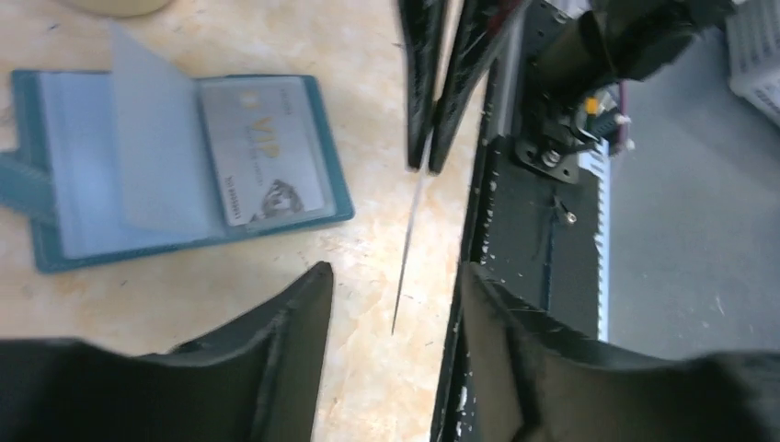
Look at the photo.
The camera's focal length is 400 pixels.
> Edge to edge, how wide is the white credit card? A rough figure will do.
It's about 0.06 m across.
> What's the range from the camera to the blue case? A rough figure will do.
Maybe 0.18 m.
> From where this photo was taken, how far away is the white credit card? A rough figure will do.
Estimated at 0.24 m.
